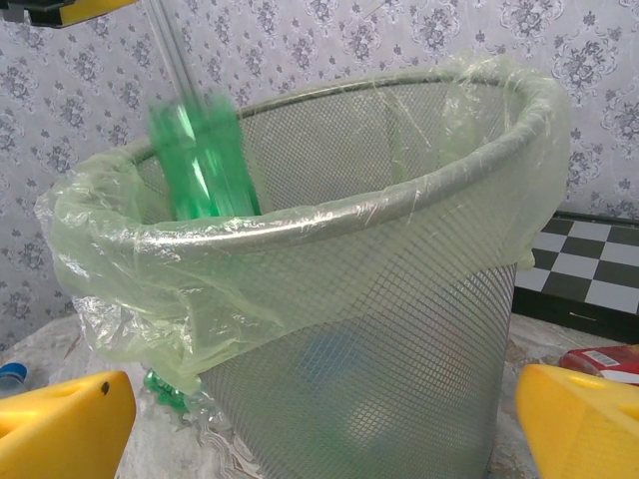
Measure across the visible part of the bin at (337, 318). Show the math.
Real size ≈ 23.3 cm
Edge pixels: (56, 268), (515, 268)
Apparent size = 515 − 56 = 459 px
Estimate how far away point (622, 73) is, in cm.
43.3
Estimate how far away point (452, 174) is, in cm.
13.0
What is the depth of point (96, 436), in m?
0.080
